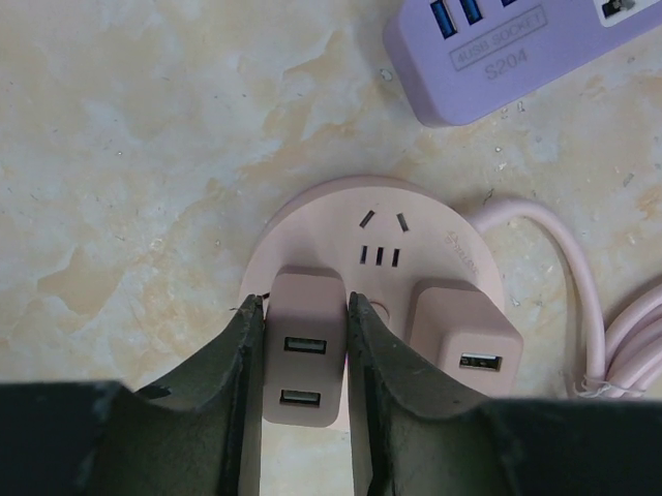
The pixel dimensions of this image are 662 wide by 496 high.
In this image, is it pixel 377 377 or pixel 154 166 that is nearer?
pixel 377 377

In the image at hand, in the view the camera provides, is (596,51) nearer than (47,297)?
Yes

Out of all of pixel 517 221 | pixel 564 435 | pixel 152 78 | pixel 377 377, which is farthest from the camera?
pixel 517 221

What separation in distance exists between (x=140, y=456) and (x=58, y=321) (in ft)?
0.674

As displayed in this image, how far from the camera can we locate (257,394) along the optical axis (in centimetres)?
9.3

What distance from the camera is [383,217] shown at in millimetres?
169

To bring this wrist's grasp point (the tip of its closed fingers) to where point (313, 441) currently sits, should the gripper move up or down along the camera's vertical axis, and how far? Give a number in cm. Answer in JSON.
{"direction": "down", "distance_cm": 8.1}

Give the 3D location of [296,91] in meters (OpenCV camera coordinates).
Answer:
(-0.015, -0.065, 0.185)

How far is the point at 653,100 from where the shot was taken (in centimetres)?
19.2

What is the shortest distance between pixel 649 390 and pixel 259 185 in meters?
0.214

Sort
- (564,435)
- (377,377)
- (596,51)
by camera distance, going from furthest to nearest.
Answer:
(596,51), (377,377), (564,435)

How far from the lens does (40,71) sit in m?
0.179

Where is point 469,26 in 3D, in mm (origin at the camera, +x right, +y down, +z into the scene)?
(47, -75, 153)

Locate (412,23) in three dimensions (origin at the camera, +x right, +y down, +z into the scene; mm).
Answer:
(27, -76, 152)

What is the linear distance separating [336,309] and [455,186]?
95 millimetres

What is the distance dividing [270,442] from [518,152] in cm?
18.4

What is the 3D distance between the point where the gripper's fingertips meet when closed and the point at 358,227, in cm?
3.8

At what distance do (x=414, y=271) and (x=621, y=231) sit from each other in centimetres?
10.5

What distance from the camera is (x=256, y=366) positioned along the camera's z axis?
8.9cm

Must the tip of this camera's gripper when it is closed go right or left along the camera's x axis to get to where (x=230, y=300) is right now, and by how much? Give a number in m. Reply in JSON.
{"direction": "left", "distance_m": 0.040}

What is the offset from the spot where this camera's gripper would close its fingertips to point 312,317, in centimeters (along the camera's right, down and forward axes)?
(0.2, 0.1, -1.9)

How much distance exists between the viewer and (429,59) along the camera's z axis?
6.11 inches

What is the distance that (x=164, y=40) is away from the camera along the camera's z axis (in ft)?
0.583

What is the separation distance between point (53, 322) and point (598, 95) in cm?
26.5

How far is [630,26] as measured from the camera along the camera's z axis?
0.510 feet

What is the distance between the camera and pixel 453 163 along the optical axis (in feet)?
0.641
